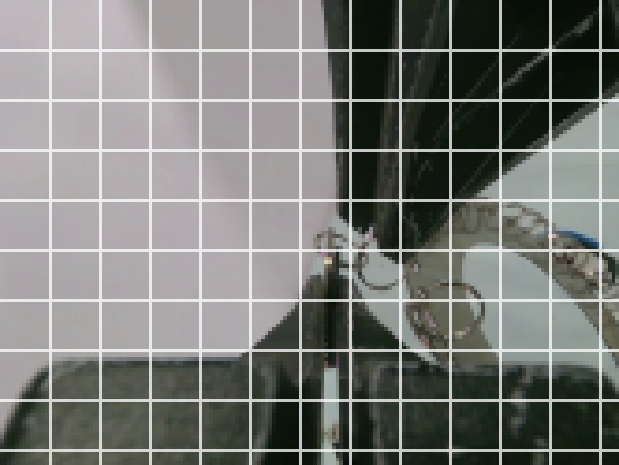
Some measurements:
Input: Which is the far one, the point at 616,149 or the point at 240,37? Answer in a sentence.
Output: Seen from the camera, of the point at 616,149 and the point at 240,37 the further one is the point at 240,37.
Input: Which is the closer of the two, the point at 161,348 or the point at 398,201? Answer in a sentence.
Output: Of the two, the point at 161,348 and the point at 398,201, the one nearest the camera is the point at 398,201.
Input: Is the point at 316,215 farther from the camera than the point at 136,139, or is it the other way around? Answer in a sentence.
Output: Checking the point at 316,215 against the point at 136,139, the farther from the camera turns out to be the point at 316,215.
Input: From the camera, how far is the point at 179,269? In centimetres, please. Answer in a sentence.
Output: The distance from the camera to the point at 179,269 is 68.4 centimetres.
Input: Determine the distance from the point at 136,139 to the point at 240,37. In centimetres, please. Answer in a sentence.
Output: The 3D distance between the point at 136,139 and the point at 240,37 comes to 23.8 centimetres.
